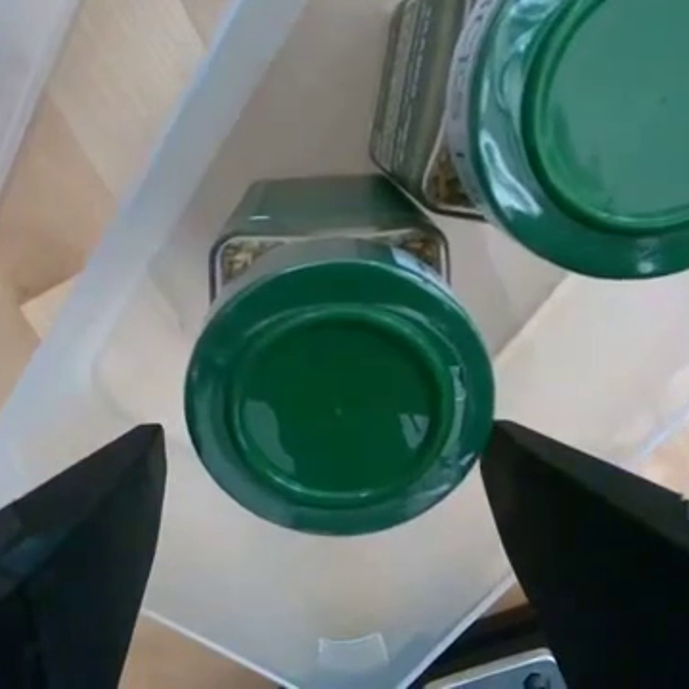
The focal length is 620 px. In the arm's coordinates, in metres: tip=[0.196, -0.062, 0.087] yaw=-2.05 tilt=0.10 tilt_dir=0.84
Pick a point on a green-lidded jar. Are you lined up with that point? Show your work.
Green-lidded jar: at (339, 391)
Spot straight below the gripper: (328, 445)
Gap right in the picture ≈ 0.001 m
Gap up in the picture ≈ 0.016 m
Picture right, in the arm's axes = (cos(yaw), sin(yaw)) = (cos(-2.05), sin(-2.05)) = (-0.461, -0.887)
Picture up, in the arm's axes = (-sin(yaw), cos(yaw)) = (0.887, -0.461)
Move = gap right × picture right + gap up × picture up = 0.001 × (-0.461, -0.887) + 0.016 × (0.887, -0.461) = (0.014, -0.008) m
Goal = tip + move = (0.196, -0.062) + (0.014, -0.008) = (0.210, -0.070) m
Length of the move = √(0.014² + (-0.008)²) = 0.016 m
Lined up (within 0.02 m)? 0.016 < 0.02, so yes
